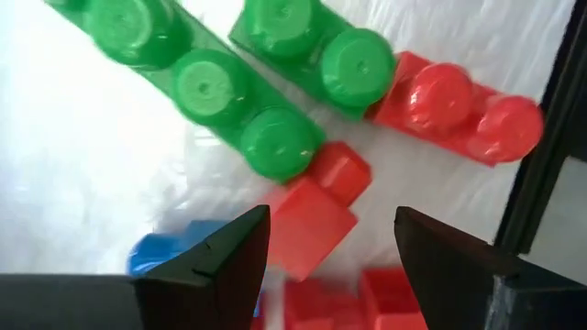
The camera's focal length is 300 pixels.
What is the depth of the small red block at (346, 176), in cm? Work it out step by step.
Real span ≈ 2.4 cm
Edges: (319, 152), (362, 191)
Span in the image = √((362 - 319)² + (191 - 152)²) = 58 px
Distance = focal length × real span / span in the image = 300 × 2.4 / 58 = 12.4 cm
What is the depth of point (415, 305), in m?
0.138
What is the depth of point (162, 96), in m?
0.137
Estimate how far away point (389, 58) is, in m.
0.102
